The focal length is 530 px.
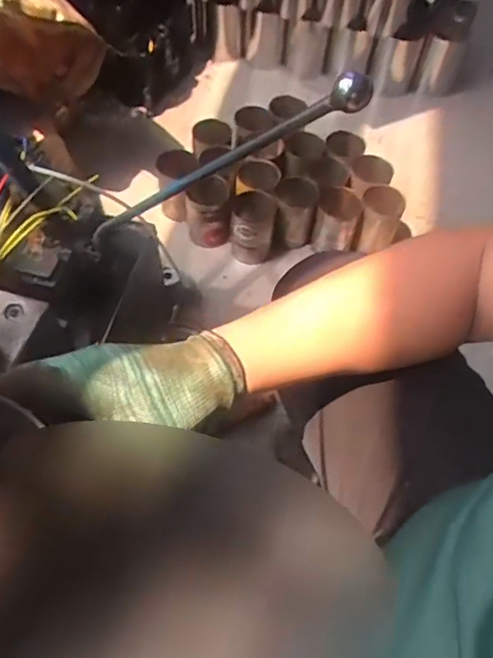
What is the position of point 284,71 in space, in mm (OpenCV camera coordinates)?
(112, -764, 1564)

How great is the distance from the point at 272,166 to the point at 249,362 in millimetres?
791

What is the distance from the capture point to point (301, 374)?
0.395 m

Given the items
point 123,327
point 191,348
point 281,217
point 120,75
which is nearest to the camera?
point 191,348

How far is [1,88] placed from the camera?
101.5 cm

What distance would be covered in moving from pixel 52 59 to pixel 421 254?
37.05 inches

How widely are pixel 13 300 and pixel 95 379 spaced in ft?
0.908

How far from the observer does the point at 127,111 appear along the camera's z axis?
1.457 metres

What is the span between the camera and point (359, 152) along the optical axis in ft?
3.675

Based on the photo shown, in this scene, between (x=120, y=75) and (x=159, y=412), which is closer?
(x=159, y=412)

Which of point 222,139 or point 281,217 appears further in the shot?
point 222,139

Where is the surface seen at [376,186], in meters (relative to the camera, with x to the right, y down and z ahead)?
(0.268, -0.294, 1.086)

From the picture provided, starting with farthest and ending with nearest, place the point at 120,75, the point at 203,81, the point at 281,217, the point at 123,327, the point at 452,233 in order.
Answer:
the point at 203,81, the point at 120,75, the point at 281,217, the point at 123,327, the point at 452,233

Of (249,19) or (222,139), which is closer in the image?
(222,139)

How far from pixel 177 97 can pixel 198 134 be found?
350 mm

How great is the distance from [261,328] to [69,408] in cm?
14.5

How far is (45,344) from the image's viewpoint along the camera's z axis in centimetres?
63.3

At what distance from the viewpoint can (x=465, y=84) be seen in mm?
1541

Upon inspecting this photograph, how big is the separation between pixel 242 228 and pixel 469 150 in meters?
0.637

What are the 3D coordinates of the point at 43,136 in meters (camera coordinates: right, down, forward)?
(-0.413, -0.391, 1.072)

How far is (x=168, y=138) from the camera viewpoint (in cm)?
136.5

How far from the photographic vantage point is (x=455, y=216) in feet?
4.475

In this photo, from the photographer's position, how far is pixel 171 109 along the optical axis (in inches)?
56.92
